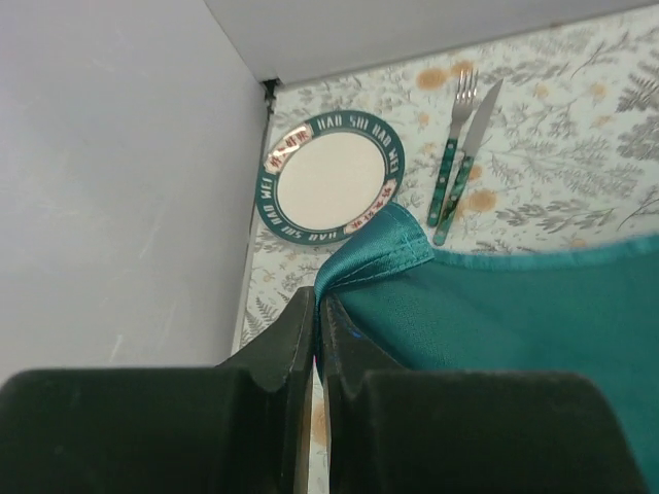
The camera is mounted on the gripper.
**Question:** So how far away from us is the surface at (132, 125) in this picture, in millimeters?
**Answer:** around 400 mm

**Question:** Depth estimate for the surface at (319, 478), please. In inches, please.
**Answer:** around 15.7 in

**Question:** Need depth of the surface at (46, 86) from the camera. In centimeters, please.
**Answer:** around 32.1 cm

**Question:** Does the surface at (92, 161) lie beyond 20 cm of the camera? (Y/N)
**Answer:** Y

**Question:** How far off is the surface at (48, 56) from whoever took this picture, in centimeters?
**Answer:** around 32.3 cm

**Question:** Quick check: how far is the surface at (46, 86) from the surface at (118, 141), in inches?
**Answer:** around 2.9 in

